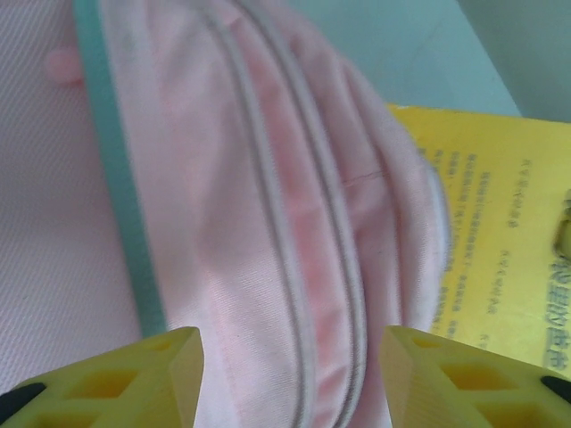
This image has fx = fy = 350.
Please tell me the depth of point <285, 119> as seen from the camera. Report lengths in inches. Digits only. -> 6.1
Identify the one closer to the camera: point <168, 336> or point <426, 50>. -> point <168, 336>
How far does point <475, 392> lie from the point of view of this shot in inches? Digits only. -> 2.4
How much distance separates the camera from point <195, 361> in inches? Digits only. -> 3.5
Point <431, 394> is how far from the camera in inches? Digits only. -> 2.5
Would you say point <407, 142> sits under 11 inches away from the camera? -> yes
